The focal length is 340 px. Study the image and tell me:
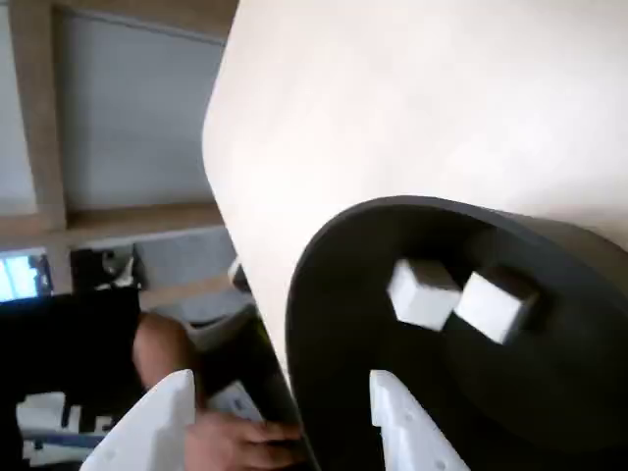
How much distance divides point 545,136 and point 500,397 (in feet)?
0.425

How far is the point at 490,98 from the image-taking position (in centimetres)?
16.3

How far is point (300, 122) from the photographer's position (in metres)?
0.282

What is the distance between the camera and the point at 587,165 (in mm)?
136

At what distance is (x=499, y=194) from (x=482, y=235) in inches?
0.87

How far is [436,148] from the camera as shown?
0.186m

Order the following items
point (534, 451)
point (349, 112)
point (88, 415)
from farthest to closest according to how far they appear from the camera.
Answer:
point (88, 415) > point (349, 112) > point (534, 451)

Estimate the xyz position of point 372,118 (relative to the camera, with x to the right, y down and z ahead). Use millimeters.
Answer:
(55, -90, 220)

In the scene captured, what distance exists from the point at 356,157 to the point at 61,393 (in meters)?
0.414

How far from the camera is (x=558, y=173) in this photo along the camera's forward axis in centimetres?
14.4

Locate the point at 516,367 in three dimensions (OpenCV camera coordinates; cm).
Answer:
(11.5, 5.5, 17.1)

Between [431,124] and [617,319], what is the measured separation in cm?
12.4

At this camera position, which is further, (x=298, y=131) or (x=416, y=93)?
(x=298, y=131)

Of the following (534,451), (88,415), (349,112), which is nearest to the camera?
(534,451)

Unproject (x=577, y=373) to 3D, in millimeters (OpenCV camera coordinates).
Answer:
(130, 52, 151)

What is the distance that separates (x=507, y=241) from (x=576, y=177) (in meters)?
0.038

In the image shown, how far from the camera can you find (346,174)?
0.242 metres

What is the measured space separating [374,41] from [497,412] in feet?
0.740

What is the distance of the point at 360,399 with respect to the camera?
186 mm

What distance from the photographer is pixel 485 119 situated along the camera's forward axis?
16.5 cm

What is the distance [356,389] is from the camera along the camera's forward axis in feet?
0.620

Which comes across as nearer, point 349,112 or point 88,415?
point 349,112
